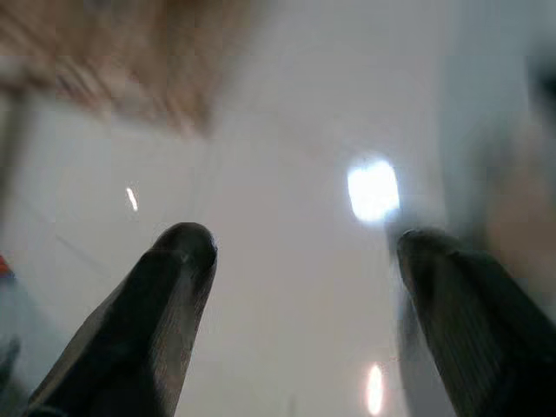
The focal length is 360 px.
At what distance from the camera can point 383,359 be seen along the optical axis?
620mm

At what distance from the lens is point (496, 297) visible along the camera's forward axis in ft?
0.211

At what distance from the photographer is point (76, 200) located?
35.25 inches

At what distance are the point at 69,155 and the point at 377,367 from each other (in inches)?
33.70

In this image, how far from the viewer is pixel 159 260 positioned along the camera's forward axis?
0.073 metres

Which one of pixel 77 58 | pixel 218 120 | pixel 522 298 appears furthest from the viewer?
pixel 218 120

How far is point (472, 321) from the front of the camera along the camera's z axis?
67mm

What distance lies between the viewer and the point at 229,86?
30.47 inches

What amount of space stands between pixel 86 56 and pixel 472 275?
0.536 metres

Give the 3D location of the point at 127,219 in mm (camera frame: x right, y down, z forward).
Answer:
(-365, 27, 841)

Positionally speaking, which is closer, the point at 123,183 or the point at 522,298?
the point at 522,298

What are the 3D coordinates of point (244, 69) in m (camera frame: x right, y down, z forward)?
(-0.079, -0.305, 0.778)

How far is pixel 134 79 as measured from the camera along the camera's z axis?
55.7cm

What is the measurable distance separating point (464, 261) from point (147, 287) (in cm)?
6.4

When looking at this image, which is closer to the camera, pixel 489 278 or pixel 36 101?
pixel 489 278

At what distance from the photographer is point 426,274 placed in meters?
0.083

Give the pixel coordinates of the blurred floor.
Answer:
(287, 261)

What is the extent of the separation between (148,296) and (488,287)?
64 mm
